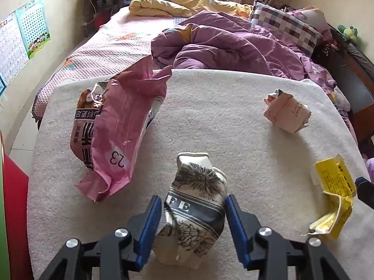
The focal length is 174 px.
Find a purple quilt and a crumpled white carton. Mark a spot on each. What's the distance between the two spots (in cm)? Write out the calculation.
Purple quilt: pixel (224, 47), depth ≈ 61.2 cm
Crumpled white carton: pixel (194, 213), depth ≈ 10.3 cm
Gap across the image ≈ 50.3 cm
Depth gap = 61.2 − 10.3 = 50.9 cm
Straight-line distance = √(gap across the image² + depth gap²) = √(50.3² + 50.9²) = 71.6 cm
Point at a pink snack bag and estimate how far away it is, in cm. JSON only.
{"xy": [119, 136], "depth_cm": 12.1}
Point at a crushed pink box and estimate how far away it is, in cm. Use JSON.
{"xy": [287, 112], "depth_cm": 20.0}
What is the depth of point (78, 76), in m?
0.626
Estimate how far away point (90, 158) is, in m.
0.122
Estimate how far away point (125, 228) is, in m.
0.078
